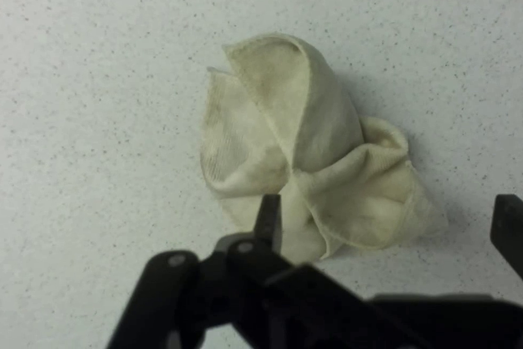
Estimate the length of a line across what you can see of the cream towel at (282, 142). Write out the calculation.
Actual span ≈ 17.4 cm
Edge pixels: (210, 72), (387, 245)
Span in the image = sqrt((387 - 210)^2 + (245 - 72)^2) = 248 px
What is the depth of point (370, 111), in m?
0.295
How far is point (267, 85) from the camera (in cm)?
24.2
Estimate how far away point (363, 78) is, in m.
0.289
